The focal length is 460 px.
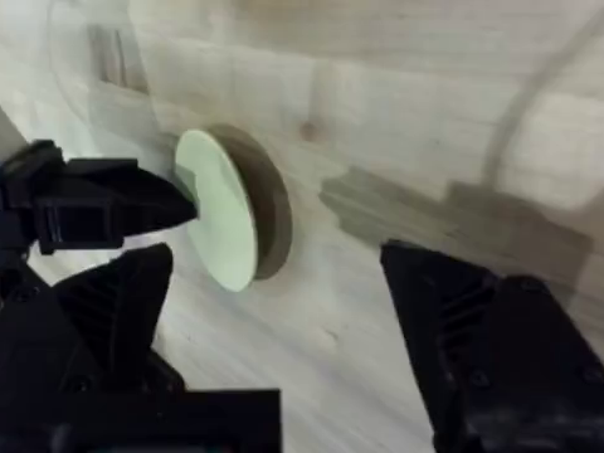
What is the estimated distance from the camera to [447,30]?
0.192 meters

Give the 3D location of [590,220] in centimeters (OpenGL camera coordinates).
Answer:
(10.8, 0.2, -18.0)

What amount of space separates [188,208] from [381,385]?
7.14 inches

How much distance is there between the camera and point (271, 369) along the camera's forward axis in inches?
14.10

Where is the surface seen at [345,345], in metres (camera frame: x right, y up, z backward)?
(0.027, -0.075, -0.293)

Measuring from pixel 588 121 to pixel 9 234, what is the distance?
1.030ft

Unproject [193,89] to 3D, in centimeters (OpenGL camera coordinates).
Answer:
(-7.6, 9.5, -31.6)

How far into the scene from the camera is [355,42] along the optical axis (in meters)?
0.221

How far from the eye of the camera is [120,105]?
390 mm

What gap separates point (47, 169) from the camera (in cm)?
30.9

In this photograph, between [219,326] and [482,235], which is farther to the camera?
[219,326]

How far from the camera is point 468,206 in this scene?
0.210 metres

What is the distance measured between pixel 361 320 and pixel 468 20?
16.7cm

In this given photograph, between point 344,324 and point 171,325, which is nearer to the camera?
point 344,324

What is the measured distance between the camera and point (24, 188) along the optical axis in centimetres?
27.8

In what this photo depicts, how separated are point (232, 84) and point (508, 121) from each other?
16.8 centimetres

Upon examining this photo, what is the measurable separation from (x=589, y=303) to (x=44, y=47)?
0.514 m

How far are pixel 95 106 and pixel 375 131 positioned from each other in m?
0.308

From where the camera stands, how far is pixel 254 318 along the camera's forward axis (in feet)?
1.154

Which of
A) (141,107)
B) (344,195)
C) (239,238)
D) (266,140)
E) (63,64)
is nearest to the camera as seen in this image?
(344,195)

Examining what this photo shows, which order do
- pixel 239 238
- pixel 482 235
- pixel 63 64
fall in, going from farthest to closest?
pixel 63 64 > pixel 239 238 > pixel 482 235

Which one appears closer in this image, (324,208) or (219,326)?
(324,208)

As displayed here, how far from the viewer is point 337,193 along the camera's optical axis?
0.257 m
